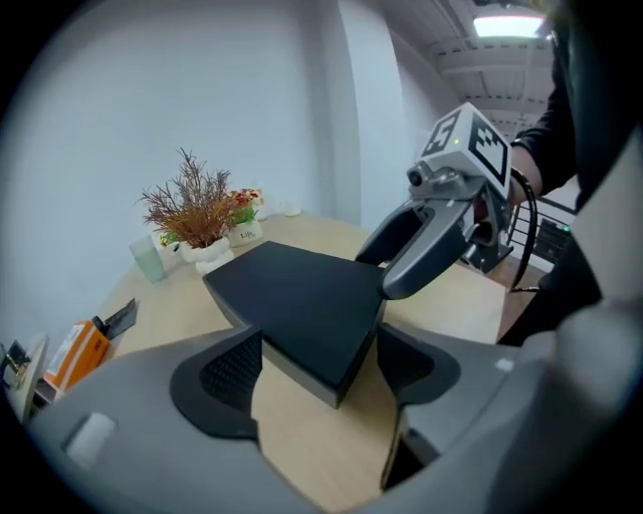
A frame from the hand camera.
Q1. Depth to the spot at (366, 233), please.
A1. 50.4cm.

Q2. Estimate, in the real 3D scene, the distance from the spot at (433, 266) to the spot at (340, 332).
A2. 8.5cm.

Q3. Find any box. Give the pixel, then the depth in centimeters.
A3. (291, 291), 13.4cm

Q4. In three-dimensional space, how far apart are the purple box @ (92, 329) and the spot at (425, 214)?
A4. Not in frame.

